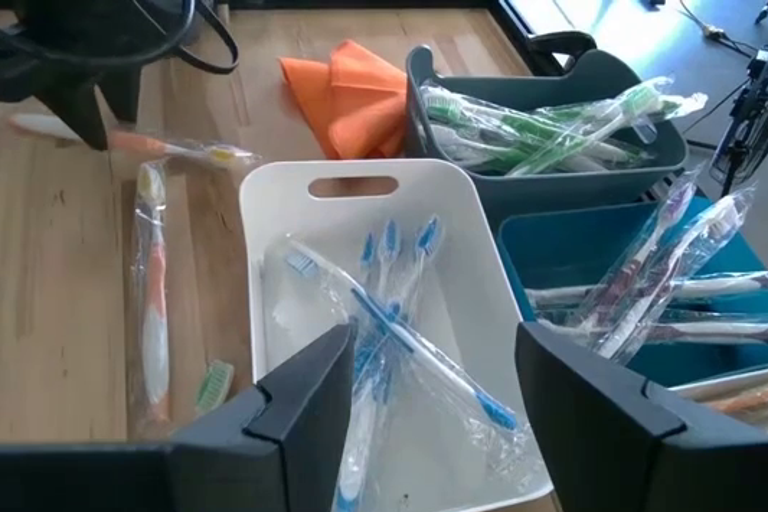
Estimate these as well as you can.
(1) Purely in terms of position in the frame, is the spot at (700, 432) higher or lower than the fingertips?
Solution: Lower.
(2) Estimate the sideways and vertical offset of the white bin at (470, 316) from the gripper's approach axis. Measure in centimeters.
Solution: Right 3.3 centimeters, down 7.6 centimeters.
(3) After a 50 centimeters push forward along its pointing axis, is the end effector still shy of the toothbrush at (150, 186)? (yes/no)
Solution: No.
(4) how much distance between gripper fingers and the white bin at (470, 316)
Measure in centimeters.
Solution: 17.7 centimeters.
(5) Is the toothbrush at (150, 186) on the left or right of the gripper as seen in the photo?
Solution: Left.
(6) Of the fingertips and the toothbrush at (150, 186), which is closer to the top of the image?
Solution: The toothbrush at (150, 186).
